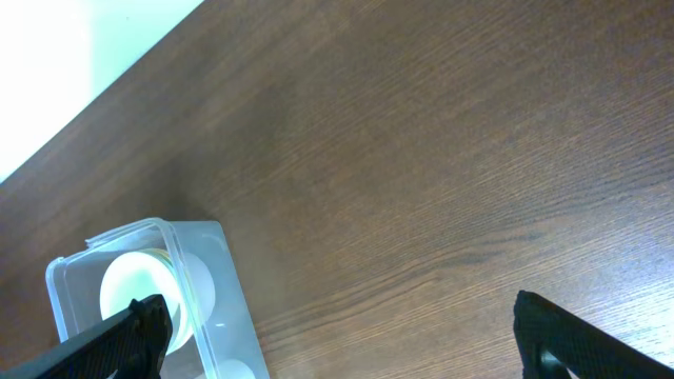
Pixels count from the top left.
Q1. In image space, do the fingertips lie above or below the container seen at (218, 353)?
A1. Above

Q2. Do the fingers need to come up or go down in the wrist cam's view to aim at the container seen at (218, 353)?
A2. Down

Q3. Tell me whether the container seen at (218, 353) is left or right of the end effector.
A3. Left

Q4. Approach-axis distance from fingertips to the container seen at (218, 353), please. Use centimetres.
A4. Around 15.8 cm

